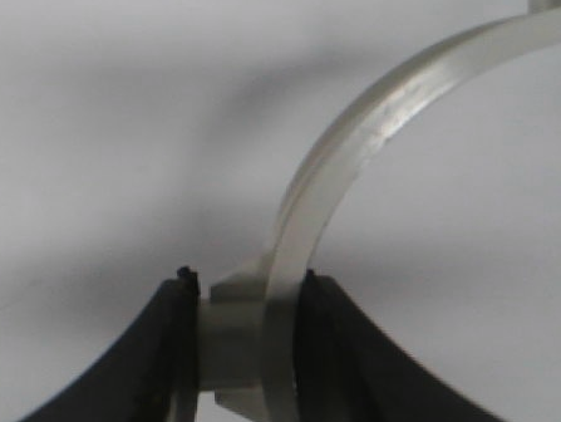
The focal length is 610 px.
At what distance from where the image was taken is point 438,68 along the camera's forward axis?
0.116 metres

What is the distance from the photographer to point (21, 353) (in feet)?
0.676

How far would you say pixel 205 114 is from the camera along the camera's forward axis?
209 millimetres

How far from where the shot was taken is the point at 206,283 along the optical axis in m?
0.217

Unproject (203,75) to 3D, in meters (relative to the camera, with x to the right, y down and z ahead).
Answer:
(-0.026, -0.046, 0.207)

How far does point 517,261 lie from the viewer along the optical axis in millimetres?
242

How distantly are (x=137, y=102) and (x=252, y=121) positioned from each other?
4.0 cm

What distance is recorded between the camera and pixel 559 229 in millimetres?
243

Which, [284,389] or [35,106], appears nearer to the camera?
[284,389]

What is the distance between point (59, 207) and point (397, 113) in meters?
0.130

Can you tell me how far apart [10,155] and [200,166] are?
0.204 ft

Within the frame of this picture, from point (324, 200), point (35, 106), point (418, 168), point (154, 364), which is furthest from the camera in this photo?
point (418, 168)

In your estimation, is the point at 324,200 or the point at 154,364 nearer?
the point at 154,364

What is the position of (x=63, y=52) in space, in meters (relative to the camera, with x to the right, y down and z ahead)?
(-0.071, -0.052, 0.196)

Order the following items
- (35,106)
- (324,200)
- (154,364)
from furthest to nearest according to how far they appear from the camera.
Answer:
(35,106) → (324,200) → (154,364)

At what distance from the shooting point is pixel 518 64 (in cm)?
23.1

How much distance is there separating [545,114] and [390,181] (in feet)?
0.211

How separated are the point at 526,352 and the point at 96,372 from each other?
204 mm

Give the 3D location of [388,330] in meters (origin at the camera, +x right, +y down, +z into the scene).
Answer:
(0.040, 0.044, 0.234)

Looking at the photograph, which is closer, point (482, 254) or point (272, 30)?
point (272, 30)

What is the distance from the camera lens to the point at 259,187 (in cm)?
21.6

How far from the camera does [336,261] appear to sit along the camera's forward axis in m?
0.226

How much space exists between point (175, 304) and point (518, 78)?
0.175 m
